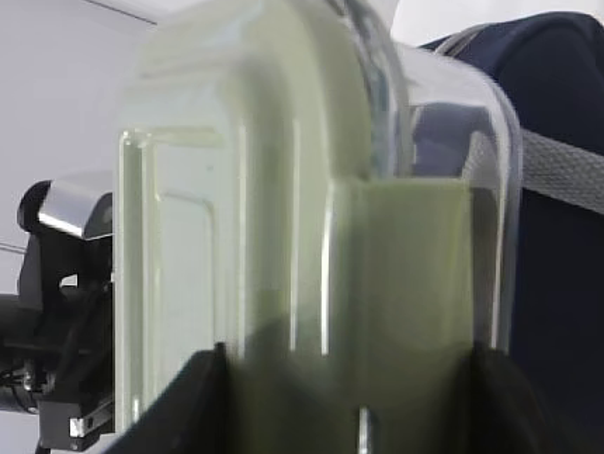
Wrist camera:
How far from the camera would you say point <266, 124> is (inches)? Around 4.0in.
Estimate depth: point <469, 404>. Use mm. Around 103mm.
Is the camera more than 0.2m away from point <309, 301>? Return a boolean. False
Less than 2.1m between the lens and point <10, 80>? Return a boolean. True
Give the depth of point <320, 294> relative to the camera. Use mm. Around 94mm.
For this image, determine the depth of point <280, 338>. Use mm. Around 98mm.
